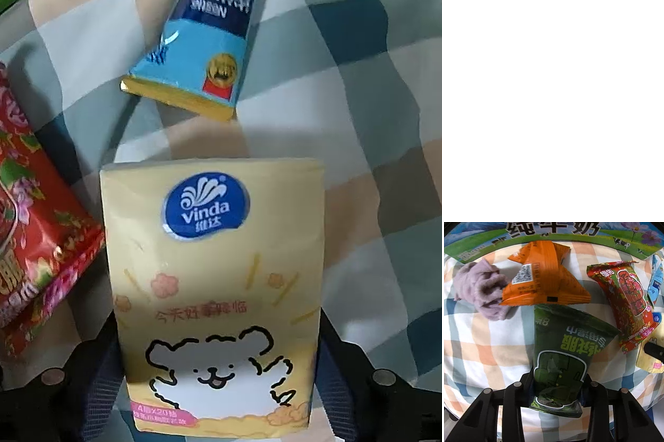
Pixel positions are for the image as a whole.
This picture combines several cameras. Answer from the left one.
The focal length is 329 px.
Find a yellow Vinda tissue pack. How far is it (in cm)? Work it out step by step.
Position in the image: (220, 271)
Edge pixels: (113, 298), (320, 298)
Size in the image = 320 - 113 = 207 px
True size ≈ 5.8 cm
Distance from the camera = focal length * true size / size in the image = 329 * 5.8 / 207 = 9.2 cm
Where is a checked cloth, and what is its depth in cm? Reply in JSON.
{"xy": [432, 133], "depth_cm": 8.2}
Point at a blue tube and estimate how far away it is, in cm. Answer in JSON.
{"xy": [214, 11], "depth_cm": 8.1}
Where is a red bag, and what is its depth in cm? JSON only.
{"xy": [2, 206], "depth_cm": 9.3}
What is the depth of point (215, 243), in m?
0.084
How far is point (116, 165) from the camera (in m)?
0.084
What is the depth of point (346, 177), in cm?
9.1
